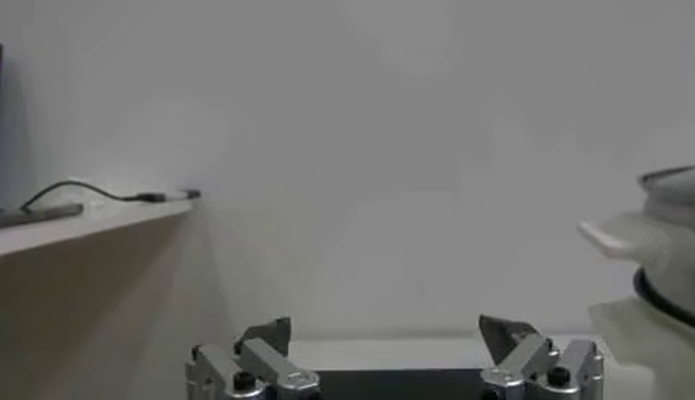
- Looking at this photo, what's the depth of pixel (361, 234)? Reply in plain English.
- 65.2 cm or so.
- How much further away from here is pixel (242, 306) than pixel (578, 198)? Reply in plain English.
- 10.5 cm more distance.
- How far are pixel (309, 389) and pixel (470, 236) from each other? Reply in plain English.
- Around 50.3 cm, point to point.
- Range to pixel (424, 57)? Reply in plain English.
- Roughly 61.4 cm.
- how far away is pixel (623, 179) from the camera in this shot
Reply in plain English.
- I'd say 57.7 cm.
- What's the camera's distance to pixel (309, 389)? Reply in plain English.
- Its depth is about 15.2 cm.
